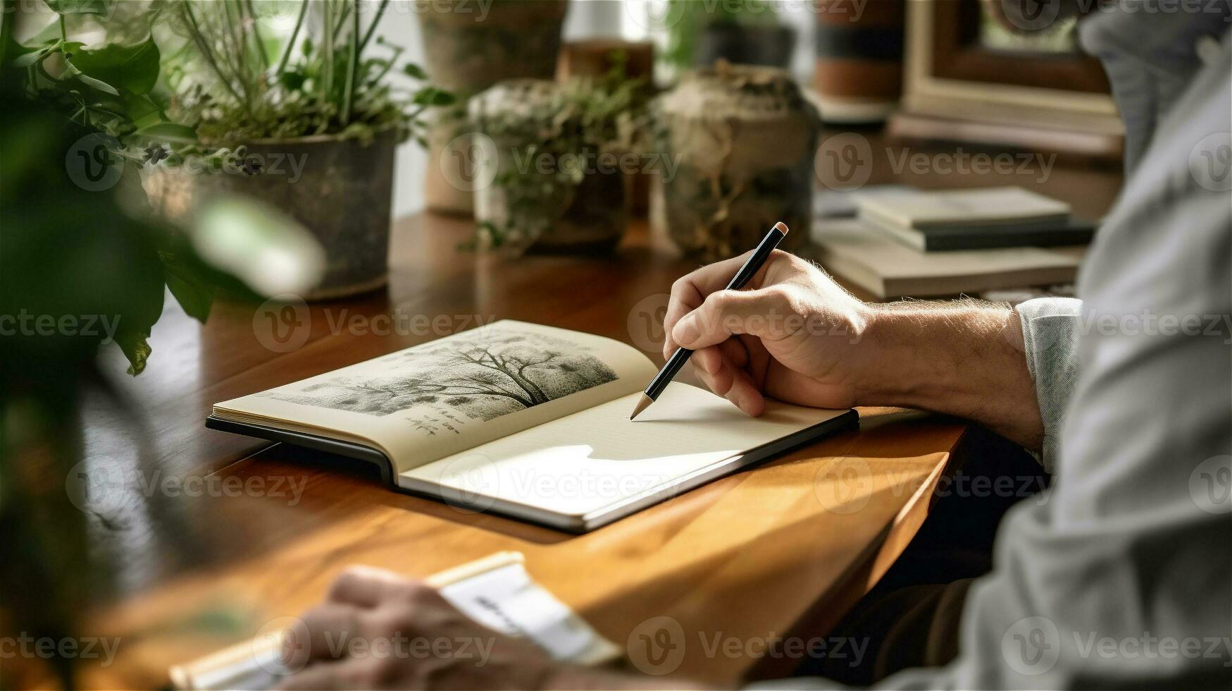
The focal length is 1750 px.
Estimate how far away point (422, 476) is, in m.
0.85
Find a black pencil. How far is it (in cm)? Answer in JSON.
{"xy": [732, 285], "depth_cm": 98.6}
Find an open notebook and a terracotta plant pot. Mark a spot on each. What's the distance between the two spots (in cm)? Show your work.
Open notebook: at (526, 424), depth ≈ 91.7 cm
Terracotta plant pot: at (306, 197), depth ≈ 116.0 cm
Difference across the image ≈ 21.2 cm
Depth difference = 116.0 − 91.7 = 24.3 cm
Distance = √(difference across the image² + depth difference²) = √(21.2² + 24.3²) = 32.2 cm
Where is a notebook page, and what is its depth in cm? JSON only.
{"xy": [451, 391], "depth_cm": 92.4}
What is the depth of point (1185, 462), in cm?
63.0
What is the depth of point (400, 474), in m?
0.85
